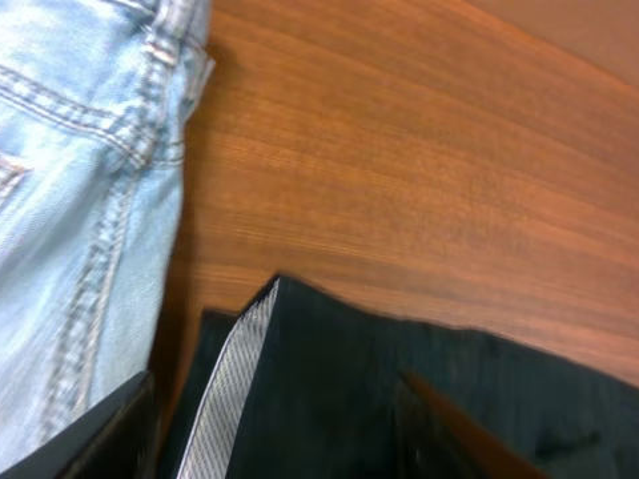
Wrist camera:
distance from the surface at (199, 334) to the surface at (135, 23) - 11.8cm
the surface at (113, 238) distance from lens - 14.0cm
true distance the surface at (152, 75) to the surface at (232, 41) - 9.4cm
